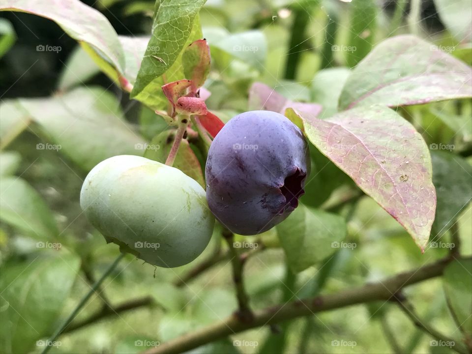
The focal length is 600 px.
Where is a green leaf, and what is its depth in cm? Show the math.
Location: (381, 162)
Opposite edges: (302, 112), (433, 218)
Apparent size = √((433 - 302)² + (218 - 112)²) = 169 px
True size ≈ 1.8 cm
Depth = focal length · true size / apparent size = 600 · 1.8 / 169 = 6.4 cm
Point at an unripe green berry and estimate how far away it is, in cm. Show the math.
Location: (148, 210)
Opposite edges: (87, 176), (208, 242)
Apparent size = √((208 - 87)² + (242 - 176)²) = 138 px
True size ≈ 1.5 cm
Depth = focal length · true size / apparent size = 600 · 1.5 / 138 = 6.5 cm
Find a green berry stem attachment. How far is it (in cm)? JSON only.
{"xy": [177, 138], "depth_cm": 7.3}
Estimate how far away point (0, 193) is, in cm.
10.4
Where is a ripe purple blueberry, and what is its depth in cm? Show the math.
Location: (256, 171)
Opposite edges: (237, 232), (274, 112)
Apparent size = √((274 - 237)² + (232 - 112)²) = 126 px
True size ≈ 1.4 cm
Depth = focal length · true size / apparent size = 600 · 1.4 / 126 = 6.7 cm
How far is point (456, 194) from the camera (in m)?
0.09
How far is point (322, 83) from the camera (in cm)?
10.7
